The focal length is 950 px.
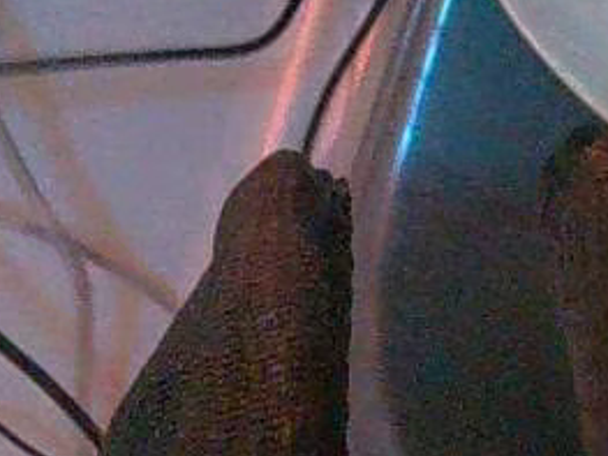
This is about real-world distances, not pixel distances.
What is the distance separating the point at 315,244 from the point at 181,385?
0.78 inches

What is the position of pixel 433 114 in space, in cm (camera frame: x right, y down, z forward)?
(6.0, -5.1, 42.3)

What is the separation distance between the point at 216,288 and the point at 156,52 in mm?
425

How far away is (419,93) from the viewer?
423 mm

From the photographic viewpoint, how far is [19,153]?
0.493 metres

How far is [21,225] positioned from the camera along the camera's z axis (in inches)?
19.80

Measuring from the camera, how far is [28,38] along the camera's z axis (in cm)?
47.9

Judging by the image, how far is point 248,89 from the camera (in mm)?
504

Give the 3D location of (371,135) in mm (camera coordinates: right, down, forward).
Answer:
(33, -44, 451)

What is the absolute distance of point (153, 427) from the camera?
0.220ft

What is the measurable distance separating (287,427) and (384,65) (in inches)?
16.32

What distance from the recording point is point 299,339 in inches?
2.84

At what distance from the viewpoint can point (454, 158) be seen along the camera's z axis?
42.6cm

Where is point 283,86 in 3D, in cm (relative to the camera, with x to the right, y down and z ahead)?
(-1.1, -7.6, 50.5)

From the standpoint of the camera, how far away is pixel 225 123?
50.9 centimetres

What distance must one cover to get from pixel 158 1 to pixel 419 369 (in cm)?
23.4
